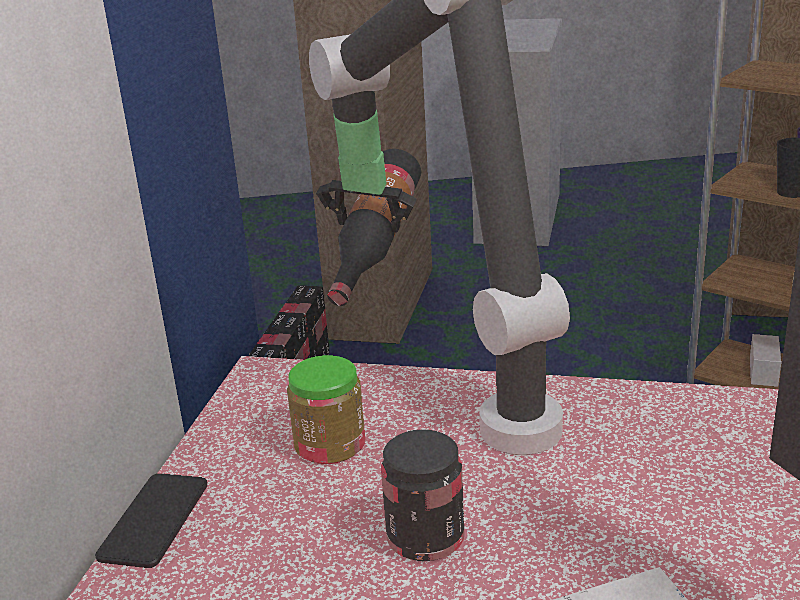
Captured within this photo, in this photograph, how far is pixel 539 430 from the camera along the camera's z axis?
3.689 feet

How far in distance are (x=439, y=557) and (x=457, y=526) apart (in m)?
0.04

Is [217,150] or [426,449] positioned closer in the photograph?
[426,449]

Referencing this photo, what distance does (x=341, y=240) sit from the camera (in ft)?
4.67

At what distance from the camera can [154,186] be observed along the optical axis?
2.07m

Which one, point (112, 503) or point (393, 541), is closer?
point (393, 541)

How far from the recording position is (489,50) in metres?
1.02

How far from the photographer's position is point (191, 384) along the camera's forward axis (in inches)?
90.45

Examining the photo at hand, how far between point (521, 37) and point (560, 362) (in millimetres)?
1226

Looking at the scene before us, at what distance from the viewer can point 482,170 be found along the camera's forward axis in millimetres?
1049

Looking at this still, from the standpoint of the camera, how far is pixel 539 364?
1.11 meters

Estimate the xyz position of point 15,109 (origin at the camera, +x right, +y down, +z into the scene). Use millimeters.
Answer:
(-412, -204, 1045)

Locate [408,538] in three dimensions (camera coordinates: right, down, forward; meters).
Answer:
(0.008, 0.238, 0.971)

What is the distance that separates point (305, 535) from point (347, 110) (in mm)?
557

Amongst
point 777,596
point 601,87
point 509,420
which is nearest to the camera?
point 777,596

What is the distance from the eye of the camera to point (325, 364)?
3.762 ft

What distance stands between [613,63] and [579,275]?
120.7 centimetres
